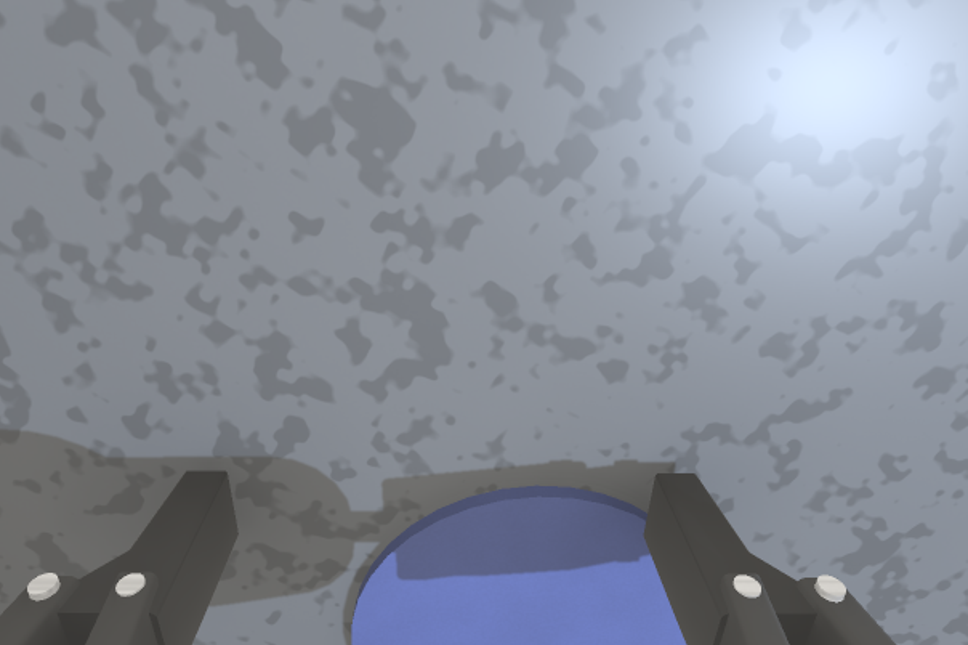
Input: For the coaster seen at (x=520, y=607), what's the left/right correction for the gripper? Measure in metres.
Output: right by 0.020 m
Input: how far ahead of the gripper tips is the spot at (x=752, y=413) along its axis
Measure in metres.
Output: approximately 0.005 m
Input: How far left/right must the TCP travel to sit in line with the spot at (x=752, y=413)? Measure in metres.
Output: right by 0.071 m
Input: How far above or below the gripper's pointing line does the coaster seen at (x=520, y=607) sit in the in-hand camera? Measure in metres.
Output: down by 0.033 m
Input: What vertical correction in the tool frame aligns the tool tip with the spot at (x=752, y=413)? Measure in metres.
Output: up by 0.022 m
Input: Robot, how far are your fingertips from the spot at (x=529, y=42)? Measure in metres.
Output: approximately 0.100 m
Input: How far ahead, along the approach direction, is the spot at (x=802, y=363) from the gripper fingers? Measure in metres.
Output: approximately 0.006 m
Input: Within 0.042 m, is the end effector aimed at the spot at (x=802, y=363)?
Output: no
